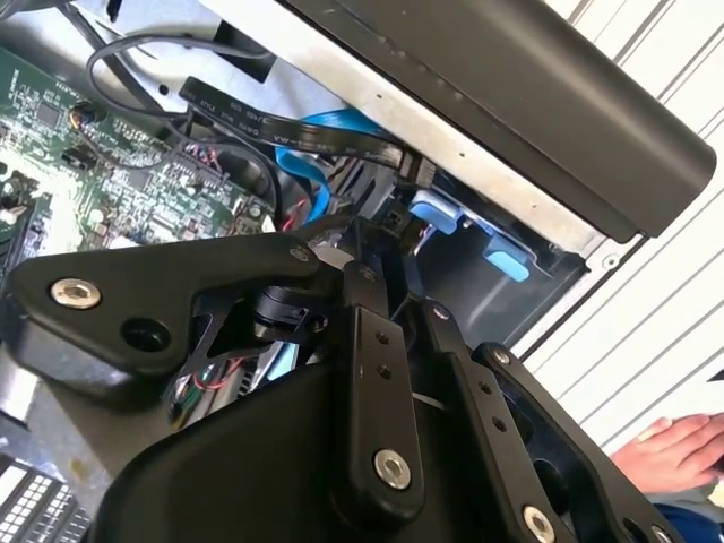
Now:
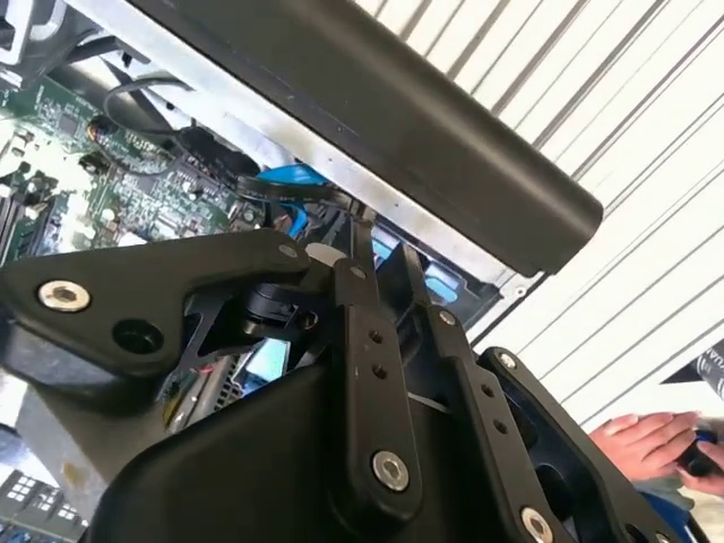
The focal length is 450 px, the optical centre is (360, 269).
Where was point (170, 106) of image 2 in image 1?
[163, 90]
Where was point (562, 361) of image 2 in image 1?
[602, 361]
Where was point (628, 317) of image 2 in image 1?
[673, 308]
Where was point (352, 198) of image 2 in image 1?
[405, 150]
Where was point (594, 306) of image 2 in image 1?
[636, 297]
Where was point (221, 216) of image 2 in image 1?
[224, 213]
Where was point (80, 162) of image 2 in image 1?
[63, 156]
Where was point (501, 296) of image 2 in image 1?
[587, 270]
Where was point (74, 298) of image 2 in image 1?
on the gripper
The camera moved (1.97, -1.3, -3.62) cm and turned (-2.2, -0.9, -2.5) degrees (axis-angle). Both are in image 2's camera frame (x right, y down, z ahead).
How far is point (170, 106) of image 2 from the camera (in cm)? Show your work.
Match in image 1: (163, 90)
Lens distortion: small
Without the rotation = (163, 90) rotated by (2.2, 0.9, 2.5) degrees = (177, 63)
Parallax in y = 63 - 106 = -43 px
Pixels from centre = 63 - 269 = -206 px
Depth = (focal length * move down - pixels from centre * move ahead) / parallax = (450 * (-1.3) - (-206) * (-3.62)) / (-43) = (-585 - 745.72) / (-43) = -1330.72 / (-43) = 30.9 cm
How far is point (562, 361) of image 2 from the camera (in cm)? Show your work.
Match in image 1: (602, 361)
Lens distortion: small
Without the rotation = (602, 361) rotated by (2.2, 0.9, 2.5) degrees = (605, 354)
Parallax in x = 605 - 562 = 43 px
Pixels from centre = 605 - 360 = 245 px
Depth = (focal length * move right - pixels from centre * move ahead) / parallax = (450 * 1.97 - 245 * (-3.62)) / 43 = (886.5 - (-886.9)) / 43 = 1773.4 / 43 = 41.2 cm
